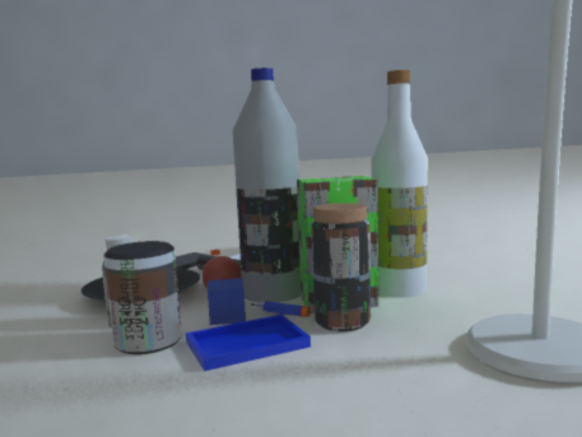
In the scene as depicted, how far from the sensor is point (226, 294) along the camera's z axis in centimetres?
62.2

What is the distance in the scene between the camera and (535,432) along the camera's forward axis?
14.78 inches

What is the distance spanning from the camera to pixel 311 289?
64.2 centimetres

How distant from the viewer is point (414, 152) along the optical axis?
670 mm

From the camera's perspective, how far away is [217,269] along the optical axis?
0.71m

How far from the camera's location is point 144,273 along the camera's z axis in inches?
20.99

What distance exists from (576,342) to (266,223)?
0.38 meters

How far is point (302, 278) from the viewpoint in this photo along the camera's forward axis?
68.6cm

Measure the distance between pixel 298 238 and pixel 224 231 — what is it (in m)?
0.56

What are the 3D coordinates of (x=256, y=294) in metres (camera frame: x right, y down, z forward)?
(-0.047, 0.105, 0.702)

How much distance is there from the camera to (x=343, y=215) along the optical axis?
0.56m

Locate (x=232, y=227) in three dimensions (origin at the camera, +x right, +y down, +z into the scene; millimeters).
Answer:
(-147, 23, 1291)

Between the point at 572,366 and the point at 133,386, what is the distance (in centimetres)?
39.5
